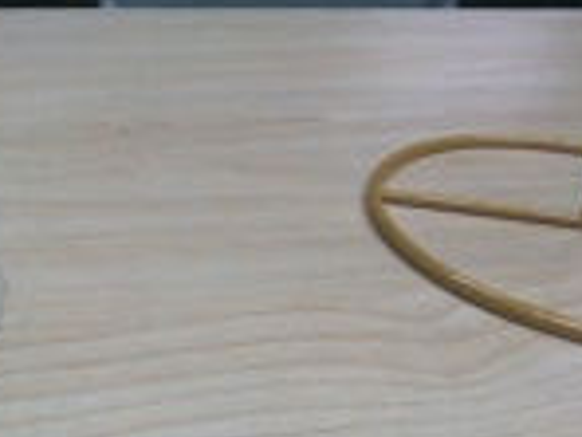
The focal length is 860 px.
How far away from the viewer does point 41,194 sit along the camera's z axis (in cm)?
29.9

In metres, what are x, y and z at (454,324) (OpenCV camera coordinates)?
(0.047, 0.031, 0.253)

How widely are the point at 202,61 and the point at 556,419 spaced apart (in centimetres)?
30.0

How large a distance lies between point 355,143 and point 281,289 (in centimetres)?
12.9

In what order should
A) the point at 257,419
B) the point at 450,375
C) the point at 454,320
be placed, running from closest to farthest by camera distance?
the point at 257,419, the point at 450,375, the point at 454,320

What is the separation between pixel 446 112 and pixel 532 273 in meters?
0.156

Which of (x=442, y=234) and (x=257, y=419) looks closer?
(x=257, y=419)

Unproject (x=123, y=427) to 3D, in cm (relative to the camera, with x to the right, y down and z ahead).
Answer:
(-3.9, 4.9, 19.6)

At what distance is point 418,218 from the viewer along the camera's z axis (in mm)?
310

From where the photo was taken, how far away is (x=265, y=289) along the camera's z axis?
259 mm

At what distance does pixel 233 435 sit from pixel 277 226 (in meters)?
0.110

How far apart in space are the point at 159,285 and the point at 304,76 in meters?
0.226

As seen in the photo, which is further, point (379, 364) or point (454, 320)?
point (454, 320)

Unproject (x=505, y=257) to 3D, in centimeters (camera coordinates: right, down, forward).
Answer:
(7.0, 1.4, 29.1)

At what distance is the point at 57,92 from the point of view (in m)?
0.394

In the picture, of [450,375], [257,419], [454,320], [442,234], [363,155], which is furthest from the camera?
[363,155]

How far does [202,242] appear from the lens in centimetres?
28.0

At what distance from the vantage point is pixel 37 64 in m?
0.430

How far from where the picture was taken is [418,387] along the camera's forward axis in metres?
0.223

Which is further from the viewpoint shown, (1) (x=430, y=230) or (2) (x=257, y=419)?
(1) (x=430, y=230)

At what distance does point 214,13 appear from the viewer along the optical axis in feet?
1.831

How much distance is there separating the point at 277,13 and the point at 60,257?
34.9 centimetres

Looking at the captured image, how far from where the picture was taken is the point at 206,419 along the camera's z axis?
0.202m
